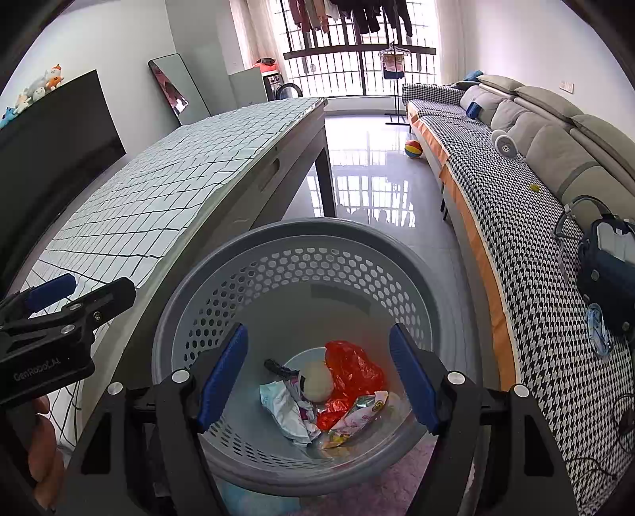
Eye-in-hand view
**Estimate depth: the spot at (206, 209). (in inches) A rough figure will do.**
11 in

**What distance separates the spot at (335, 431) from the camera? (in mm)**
296 mm

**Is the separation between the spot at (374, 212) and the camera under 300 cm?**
yes

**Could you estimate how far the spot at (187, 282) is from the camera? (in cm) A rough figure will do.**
23 cm

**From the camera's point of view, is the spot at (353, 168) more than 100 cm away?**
yes

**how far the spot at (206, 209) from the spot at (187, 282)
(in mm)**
101 mm

